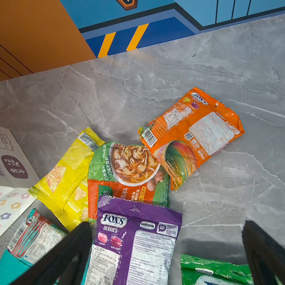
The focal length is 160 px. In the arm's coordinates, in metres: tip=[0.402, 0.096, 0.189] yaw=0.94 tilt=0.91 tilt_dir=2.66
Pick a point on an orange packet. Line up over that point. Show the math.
Orange packet: at (192, 131)
Where the gripper would land: (186, 221)
Error right in the picture ≈ 0.020 m
Error up in the picture ≈ 0.130 m
Picture right, in the arm's axes = (cos(yaw), sin(yaw)) = (cos(0.94), sin(0.94)) = (0.590, 0.808)
Picture up, in the arm's axes = (-sin(yaw), cos(yaw)) = (-0.808, 0.590)
Move = error right × picture right + error up × picture up = 0.020 × (0.590, 0.808) + 0.130 × (-0.808, 0.590) = (-0.093, 0.093) m
Target = tip + move = (0.402, 0.096) + (-0.093, 0.093) = (0.309, 0.189) m
Length of the move = √((-0.093)² + 0.093²) = 0.132 m
Lined up before moving (within 0.02 m)? 0.132 ≥ 0.02, so no
